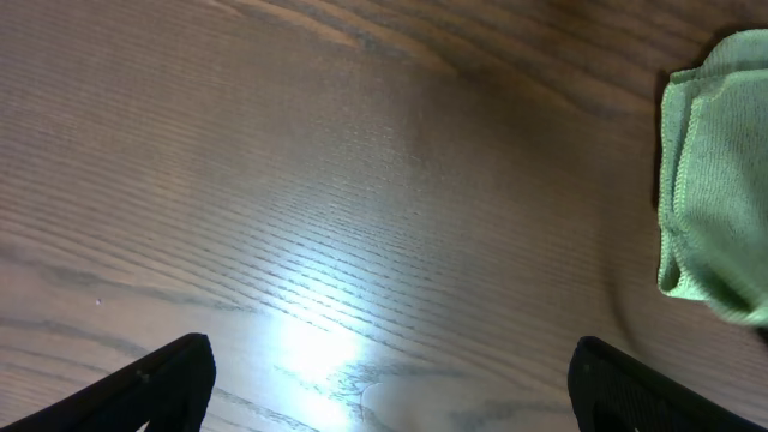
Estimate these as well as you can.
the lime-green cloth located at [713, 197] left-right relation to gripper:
right
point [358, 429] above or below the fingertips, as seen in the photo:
below
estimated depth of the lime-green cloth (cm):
23.0
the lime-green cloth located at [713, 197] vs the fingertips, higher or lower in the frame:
higher
